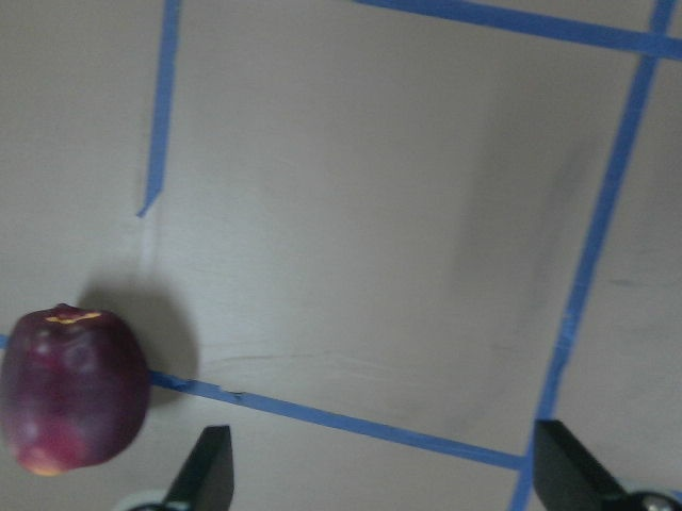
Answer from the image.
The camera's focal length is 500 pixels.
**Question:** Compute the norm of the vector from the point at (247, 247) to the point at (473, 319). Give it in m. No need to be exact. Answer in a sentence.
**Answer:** It's about 0.13 meters.

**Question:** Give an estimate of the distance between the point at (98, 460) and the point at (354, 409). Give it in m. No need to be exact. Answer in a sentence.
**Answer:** The distance is about 0.15 meters.

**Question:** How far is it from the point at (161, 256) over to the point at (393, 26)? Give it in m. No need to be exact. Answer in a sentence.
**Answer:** That's roughly 0.18 meters.

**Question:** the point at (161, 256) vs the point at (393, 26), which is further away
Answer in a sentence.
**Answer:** It would be the point at (161, 256).

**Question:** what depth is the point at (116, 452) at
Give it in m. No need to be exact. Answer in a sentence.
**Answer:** The point at (116, 452) sits about 0.28 meters away.

